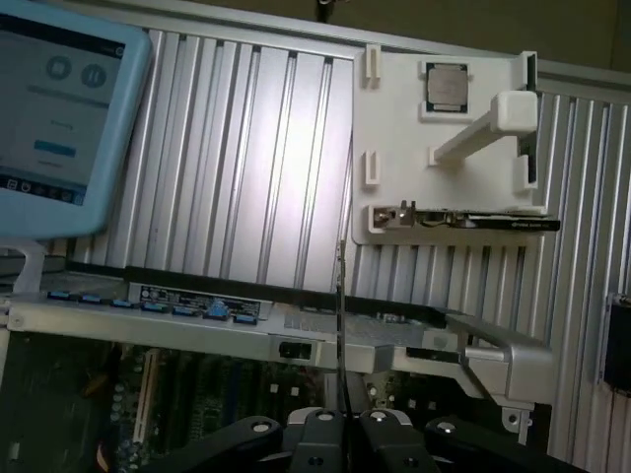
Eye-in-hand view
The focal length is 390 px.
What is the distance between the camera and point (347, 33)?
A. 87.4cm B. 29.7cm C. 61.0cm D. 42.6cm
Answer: D.
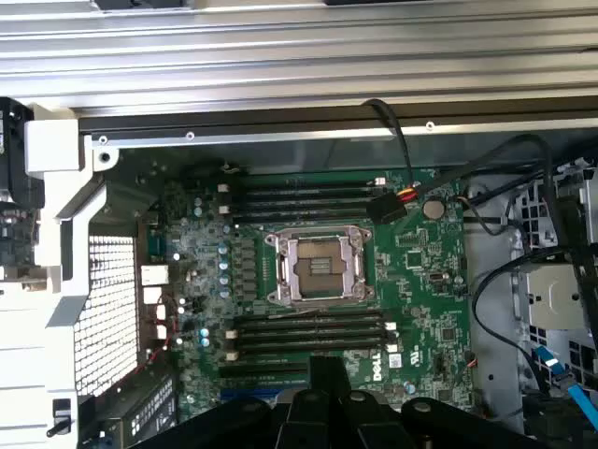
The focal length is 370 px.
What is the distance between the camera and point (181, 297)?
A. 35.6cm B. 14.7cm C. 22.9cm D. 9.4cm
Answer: A.
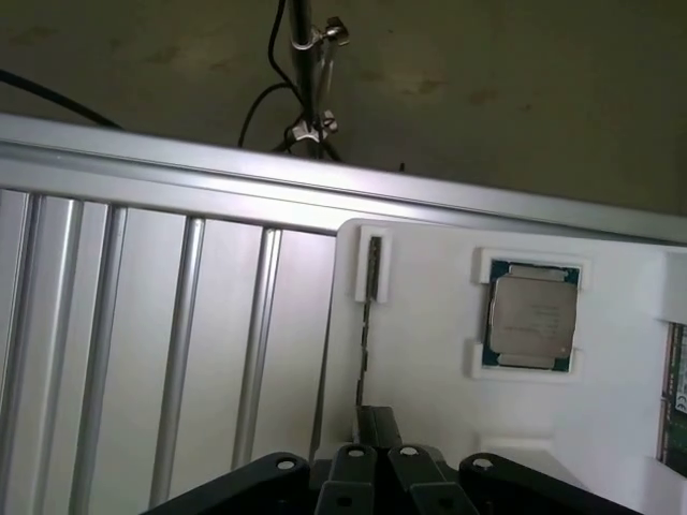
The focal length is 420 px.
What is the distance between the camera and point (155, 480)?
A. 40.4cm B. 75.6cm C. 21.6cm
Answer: C.
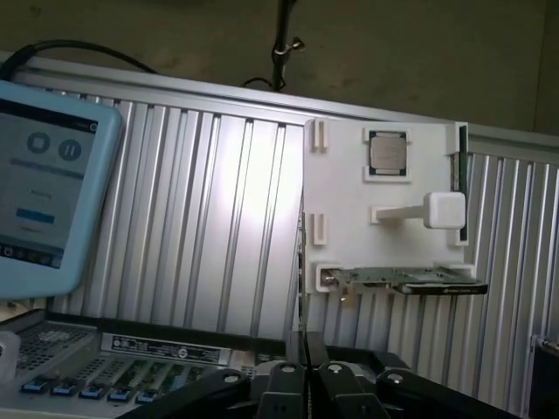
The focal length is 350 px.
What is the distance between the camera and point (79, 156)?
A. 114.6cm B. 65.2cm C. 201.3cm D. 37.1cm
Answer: D.
